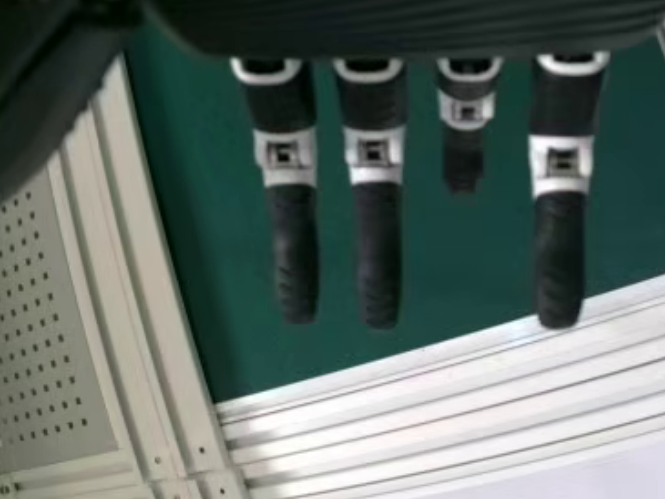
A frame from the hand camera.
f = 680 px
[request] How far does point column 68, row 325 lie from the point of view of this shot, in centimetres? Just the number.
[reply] 66.4
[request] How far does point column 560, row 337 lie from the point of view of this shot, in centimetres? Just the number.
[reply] 45.9
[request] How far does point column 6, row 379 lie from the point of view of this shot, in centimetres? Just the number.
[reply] 72.1
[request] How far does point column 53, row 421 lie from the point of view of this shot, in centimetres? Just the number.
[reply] 68.4
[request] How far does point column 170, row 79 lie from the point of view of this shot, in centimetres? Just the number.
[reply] 61.5
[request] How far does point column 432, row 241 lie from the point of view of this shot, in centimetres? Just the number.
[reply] 50.3
